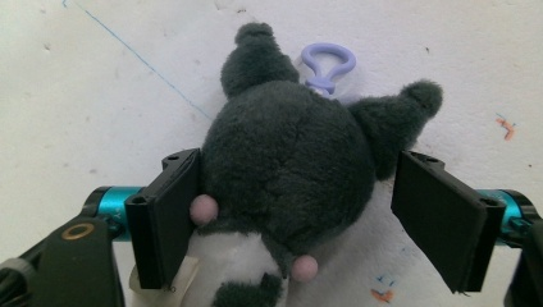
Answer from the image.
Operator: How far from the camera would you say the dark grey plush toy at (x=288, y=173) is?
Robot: It's about 8.9 centimetres away.
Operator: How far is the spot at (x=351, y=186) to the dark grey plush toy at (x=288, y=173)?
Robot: approx 2.1 centimetres
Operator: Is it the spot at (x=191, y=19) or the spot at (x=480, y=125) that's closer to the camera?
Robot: The spot at (x=480, y=125) is in front.
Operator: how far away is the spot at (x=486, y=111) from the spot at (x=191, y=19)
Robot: I'd say 16.6 centimetres.
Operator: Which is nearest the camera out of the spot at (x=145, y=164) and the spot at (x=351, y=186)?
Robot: The spot at (x=351, y=186) is nearer the lens.
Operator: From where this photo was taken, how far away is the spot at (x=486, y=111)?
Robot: The spot at (x=486, y=111) sits about 13.4 centimetres away.
